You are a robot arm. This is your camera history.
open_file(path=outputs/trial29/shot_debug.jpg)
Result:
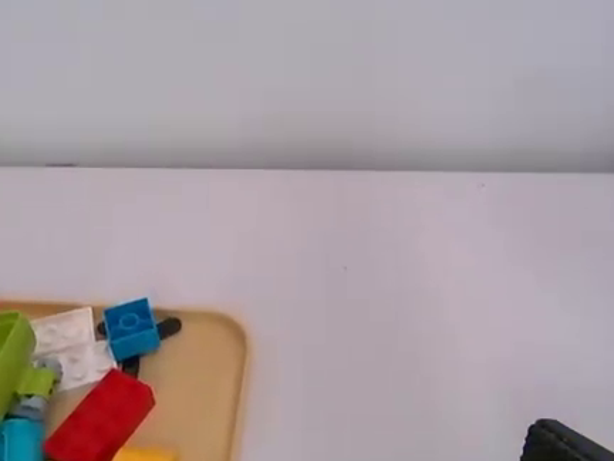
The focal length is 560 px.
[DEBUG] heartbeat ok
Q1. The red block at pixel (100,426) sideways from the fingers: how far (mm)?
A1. 89 millimetres to the left

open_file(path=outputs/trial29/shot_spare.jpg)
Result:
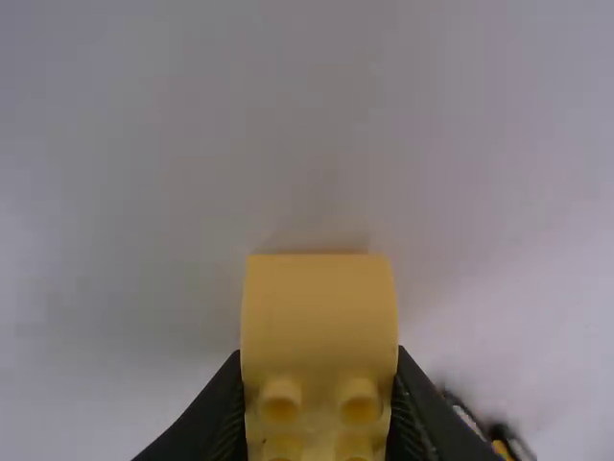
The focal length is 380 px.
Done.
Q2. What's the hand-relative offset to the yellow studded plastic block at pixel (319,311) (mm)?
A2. 0 millimetres to the right; 25 millimetres up; 9 millimetres back

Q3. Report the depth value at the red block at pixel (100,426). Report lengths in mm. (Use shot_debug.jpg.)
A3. Approx. 325 millimetres

